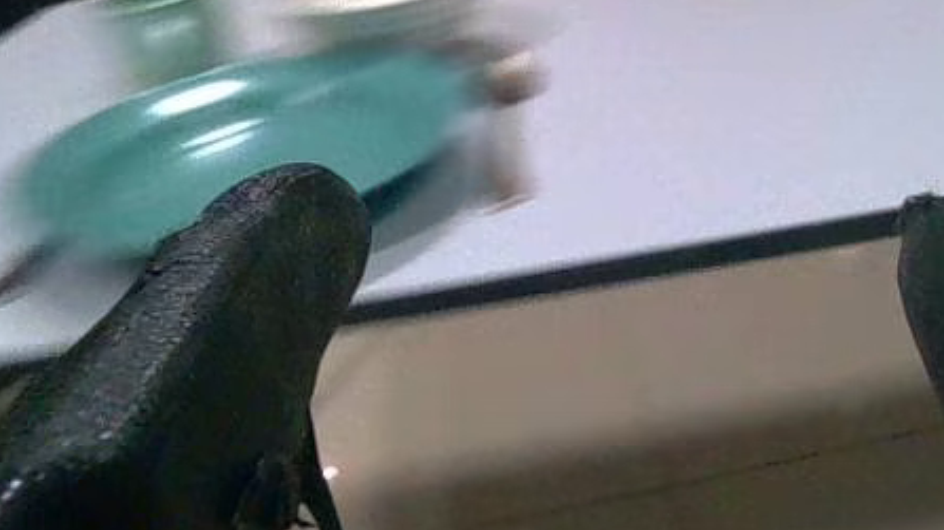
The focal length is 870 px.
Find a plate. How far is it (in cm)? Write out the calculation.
Position in the image: (131, 174)
Edge pixels: (21, 202), (465, 88)
Apparent size = √((465 − 21)² + (202 − 88)²) = 458 px
Physical size ≈ 22.4 cm
Distance from the camera = focal length × physical size / apparent size = 870 × 22.4 / 458 = 42.6 cm
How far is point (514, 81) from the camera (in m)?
0.54
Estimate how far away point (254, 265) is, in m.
0.07
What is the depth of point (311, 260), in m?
0.09
